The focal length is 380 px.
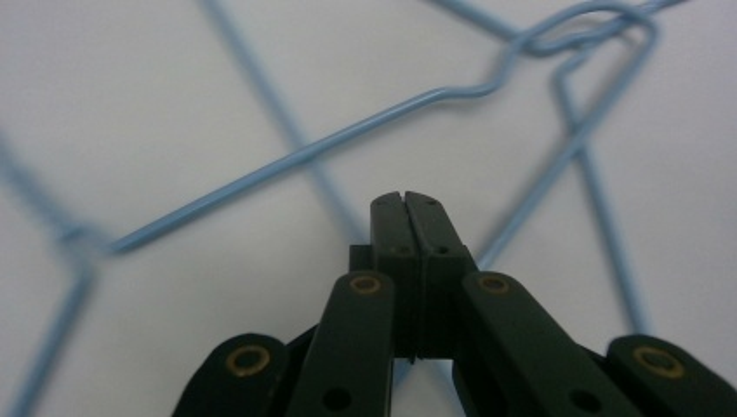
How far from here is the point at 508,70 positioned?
0.487 ft

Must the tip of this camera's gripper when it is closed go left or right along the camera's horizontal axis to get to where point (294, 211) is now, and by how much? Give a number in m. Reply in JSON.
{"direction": "left", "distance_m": 0.035}

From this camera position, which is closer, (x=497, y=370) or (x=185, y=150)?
(x=497, y=370)

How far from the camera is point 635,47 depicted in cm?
15.1

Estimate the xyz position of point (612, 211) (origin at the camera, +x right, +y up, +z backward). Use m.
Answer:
(0.087, -0.001, -0.134)

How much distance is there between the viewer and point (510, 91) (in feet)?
0.480

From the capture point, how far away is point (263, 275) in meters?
0.130

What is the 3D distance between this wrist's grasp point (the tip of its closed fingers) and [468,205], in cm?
3.6

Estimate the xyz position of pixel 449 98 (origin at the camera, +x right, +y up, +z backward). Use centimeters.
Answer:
(3.1, 4.2, -14.6)

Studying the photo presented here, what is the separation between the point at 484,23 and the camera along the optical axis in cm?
15.4

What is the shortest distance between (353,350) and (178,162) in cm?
11.6

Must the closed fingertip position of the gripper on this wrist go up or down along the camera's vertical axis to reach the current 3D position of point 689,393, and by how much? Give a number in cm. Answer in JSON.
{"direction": "down", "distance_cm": 1.8}

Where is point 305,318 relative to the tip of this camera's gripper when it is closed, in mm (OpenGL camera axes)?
(-30, -30, -13)

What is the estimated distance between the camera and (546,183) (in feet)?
0.449

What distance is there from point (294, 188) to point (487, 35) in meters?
0.099

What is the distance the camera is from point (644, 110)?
0.472 ft

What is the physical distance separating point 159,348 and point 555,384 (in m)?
0.123

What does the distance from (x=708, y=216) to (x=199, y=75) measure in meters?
0.196

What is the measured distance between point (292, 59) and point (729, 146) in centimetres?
16.9

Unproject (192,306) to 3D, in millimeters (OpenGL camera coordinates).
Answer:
(-59, -33, -127)

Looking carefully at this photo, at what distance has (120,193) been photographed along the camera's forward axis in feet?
0.450

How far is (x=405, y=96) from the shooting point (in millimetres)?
146

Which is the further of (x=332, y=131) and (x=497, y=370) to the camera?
(x=332, y=131)

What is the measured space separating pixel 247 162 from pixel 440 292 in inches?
3.74
